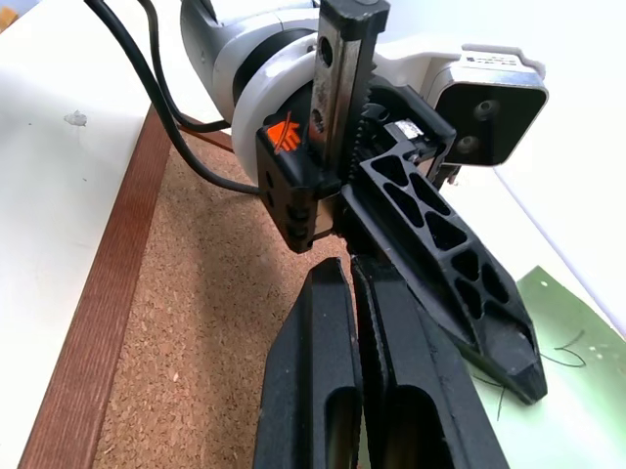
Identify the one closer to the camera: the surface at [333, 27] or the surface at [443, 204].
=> the surface at [333, 27]
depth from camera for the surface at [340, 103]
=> 9.5 centimeters
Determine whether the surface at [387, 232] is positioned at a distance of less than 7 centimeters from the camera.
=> nope
